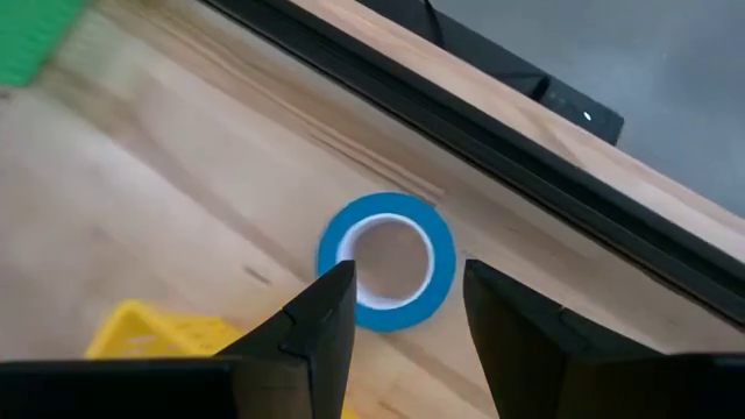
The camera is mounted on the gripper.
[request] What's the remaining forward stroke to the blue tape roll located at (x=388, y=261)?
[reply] 0.070m
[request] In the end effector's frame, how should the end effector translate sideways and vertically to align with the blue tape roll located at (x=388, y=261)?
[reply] 0.006m left and 0.033m down
